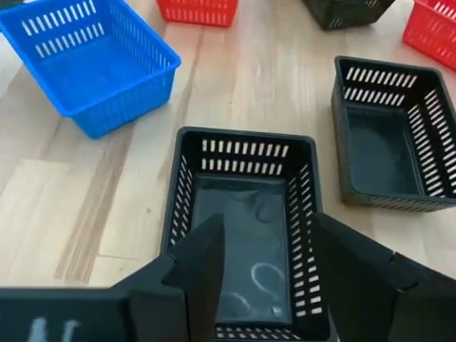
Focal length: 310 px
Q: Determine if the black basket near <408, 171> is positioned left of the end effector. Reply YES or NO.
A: NO.
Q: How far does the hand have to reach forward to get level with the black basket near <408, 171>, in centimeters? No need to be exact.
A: 19 cm.
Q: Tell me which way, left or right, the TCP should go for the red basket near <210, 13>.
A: Left.
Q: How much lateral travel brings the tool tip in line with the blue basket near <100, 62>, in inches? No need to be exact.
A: 6 in left.
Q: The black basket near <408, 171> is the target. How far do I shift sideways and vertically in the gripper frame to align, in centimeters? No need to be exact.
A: 16 cm right, 5 cm down.
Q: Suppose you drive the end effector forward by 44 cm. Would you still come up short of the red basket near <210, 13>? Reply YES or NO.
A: NO.
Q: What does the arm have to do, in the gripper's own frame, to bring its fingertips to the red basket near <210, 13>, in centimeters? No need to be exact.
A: 5 cm left, 11 cm up, 32 cm forward.
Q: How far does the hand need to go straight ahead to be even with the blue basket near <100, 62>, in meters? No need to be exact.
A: 0.26 m.
